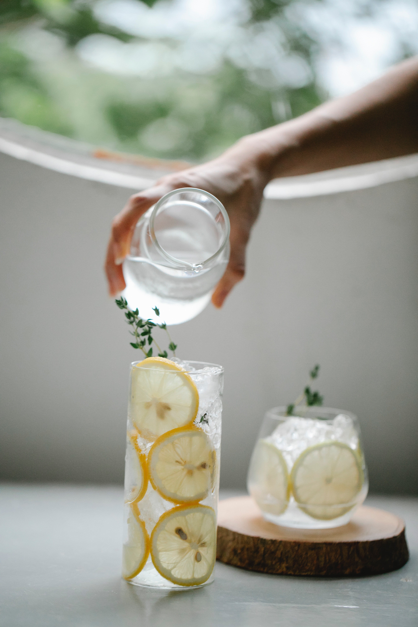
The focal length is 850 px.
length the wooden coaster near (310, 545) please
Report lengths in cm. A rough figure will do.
14 centimeters end to end.
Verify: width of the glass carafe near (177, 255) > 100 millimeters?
Nope.
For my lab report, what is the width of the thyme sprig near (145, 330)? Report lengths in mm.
Somewhere near 27 millimeters.
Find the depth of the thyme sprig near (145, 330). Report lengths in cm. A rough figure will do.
Approximately 58 centimeters.
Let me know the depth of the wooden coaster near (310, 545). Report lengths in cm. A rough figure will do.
Looks like 60 centimeters.
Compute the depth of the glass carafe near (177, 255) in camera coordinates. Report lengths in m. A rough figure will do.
0.62 meters or so.
